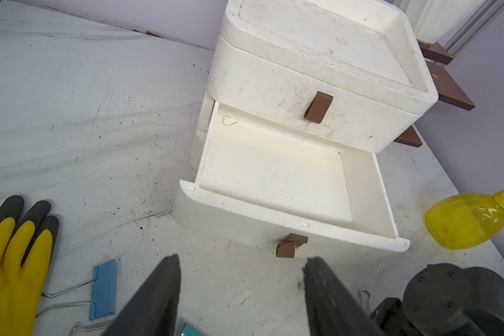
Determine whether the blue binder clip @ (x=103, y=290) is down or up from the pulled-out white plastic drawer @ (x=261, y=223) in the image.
down
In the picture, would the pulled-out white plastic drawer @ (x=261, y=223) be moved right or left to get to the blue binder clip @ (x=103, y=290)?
left
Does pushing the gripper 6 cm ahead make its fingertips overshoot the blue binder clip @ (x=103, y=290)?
no
